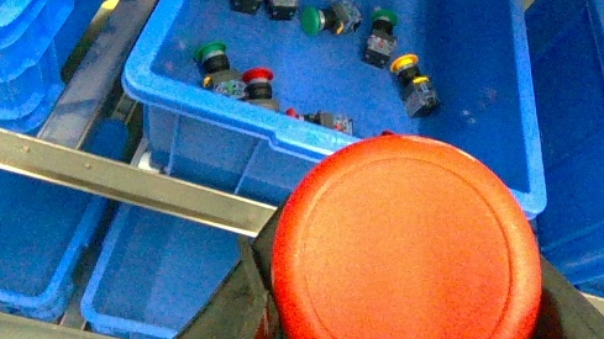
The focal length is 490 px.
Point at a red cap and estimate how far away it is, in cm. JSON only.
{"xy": [409, 274], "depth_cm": 6.8}
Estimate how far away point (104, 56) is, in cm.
45.2
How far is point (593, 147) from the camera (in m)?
0.514
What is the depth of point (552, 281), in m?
0.076
